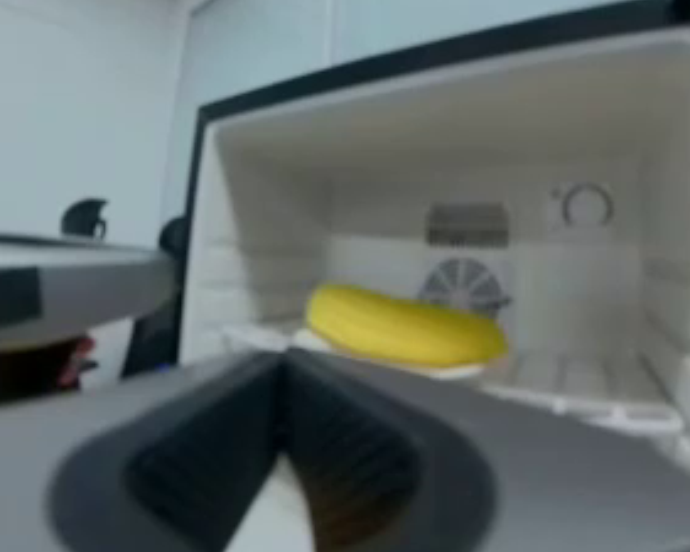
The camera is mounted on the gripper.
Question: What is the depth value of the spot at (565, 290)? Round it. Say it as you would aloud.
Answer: Thirty-four centimetres.

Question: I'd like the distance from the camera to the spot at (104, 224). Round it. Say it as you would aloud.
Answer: One hundred fifteen centimetres.

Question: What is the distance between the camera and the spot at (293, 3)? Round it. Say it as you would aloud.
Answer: One hundred fifteen centimetres.

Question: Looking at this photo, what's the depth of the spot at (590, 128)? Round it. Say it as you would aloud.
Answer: Twenty-four centimetres.

